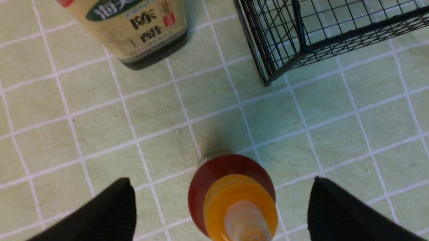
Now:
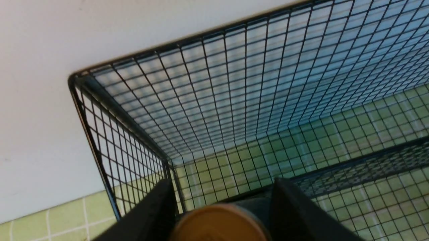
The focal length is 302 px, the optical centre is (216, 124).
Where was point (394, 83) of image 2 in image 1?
out of view
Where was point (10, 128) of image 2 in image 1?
out of view
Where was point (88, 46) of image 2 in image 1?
out of view
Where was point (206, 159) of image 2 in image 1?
out of view
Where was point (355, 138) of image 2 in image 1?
out of view
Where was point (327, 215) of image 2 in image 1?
on the gripper
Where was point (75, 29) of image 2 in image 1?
out of view
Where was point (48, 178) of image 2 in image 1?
out of view
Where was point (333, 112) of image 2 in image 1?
out of view
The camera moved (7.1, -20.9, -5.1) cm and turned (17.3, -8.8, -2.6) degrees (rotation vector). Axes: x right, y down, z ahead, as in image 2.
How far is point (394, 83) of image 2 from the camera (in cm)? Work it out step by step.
Match in image 1: out of view, so can't triangulate
Depth ≈ 35.8 cm
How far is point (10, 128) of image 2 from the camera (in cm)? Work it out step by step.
Match in image 1: out of view, so can't triangulate
Depth ≈ 19.4 cm
